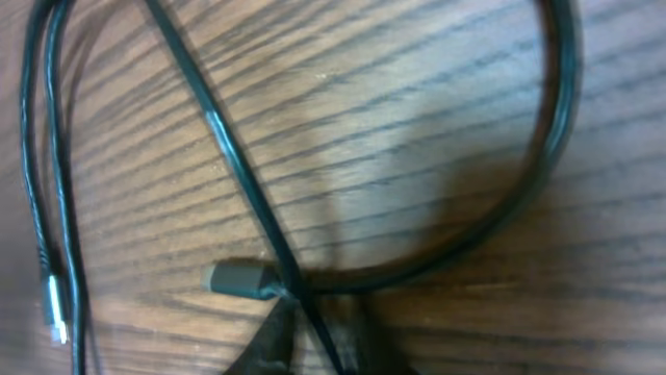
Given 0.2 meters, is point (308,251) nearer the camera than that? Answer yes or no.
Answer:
Yes.
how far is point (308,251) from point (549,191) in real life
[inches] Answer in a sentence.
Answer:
Taking depth into account, point (549,191) and point (308,251) are 2.6 inches apart.
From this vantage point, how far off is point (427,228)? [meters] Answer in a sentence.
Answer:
Along the camera's viewing axis, point (427,228) is 0.091 meters out.
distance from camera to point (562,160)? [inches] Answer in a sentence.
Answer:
Point (562,160) has a depth from the camera of 3.1 inches.
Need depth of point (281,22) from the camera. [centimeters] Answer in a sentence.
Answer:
In this image, the depth of point (281,22) is roughly 10.7 centimeters.
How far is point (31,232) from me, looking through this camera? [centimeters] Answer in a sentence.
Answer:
Point (31,232) has a depth from the camera of 16.5 centimeters.
